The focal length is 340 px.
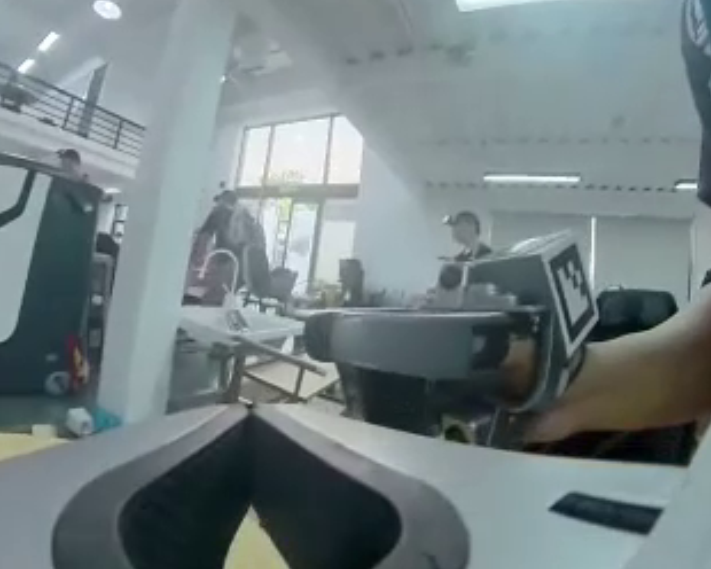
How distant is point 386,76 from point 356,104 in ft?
1.633

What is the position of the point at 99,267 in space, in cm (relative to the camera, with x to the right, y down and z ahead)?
(-135.7, -5.0, 153.0)

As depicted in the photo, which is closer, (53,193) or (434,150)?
(53,193)

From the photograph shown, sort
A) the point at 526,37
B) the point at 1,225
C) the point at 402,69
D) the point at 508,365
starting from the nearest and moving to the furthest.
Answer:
the point at 508,365, the point at 1,225, the point at 526,37, the point at 402,69

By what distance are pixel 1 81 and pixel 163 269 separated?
6.606 m

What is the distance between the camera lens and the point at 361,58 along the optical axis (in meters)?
2.513

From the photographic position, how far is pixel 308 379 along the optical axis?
1221mm

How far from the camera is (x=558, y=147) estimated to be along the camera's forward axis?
12.594ft

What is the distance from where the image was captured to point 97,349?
1.557 metres

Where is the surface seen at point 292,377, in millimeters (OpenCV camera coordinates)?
(-213, 335, 1227)

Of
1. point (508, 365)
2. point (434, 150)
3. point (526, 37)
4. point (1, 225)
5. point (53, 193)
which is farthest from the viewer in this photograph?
point (434, 150)

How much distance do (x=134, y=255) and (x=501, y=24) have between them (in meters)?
2.682

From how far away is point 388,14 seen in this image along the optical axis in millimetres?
1989

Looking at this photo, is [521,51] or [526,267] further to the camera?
[521,51]

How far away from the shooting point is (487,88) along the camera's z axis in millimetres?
2849

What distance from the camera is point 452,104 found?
125.47 inches

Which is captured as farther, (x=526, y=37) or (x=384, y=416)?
(x=526, y=37)

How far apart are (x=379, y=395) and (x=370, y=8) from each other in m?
2.546

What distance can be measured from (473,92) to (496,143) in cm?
121.7

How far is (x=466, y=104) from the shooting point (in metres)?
3.171

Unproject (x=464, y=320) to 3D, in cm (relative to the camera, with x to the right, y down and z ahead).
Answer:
(5.7, 1.9, 18.7)

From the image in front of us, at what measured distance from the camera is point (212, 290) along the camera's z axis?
1756 mm

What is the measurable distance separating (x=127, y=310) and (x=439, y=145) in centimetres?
407.2
